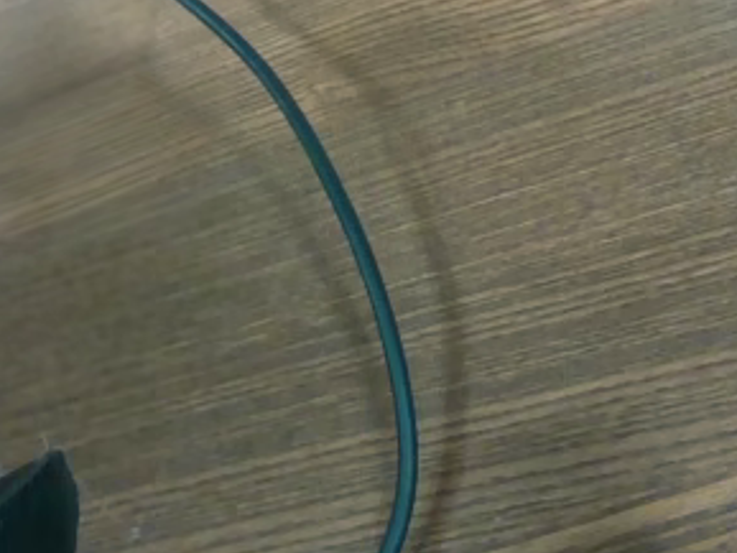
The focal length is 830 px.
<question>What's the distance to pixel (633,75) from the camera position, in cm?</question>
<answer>19.6</answer>
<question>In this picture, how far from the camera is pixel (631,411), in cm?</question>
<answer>16.0</answer>
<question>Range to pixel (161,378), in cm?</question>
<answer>20.5</answer>
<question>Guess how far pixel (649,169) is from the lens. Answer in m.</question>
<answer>0.182</answer>
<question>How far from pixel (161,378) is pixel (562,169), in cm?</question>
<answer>10.7</answer>
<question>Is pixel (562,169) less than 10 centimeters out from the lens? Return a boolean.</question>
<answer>False</answer>
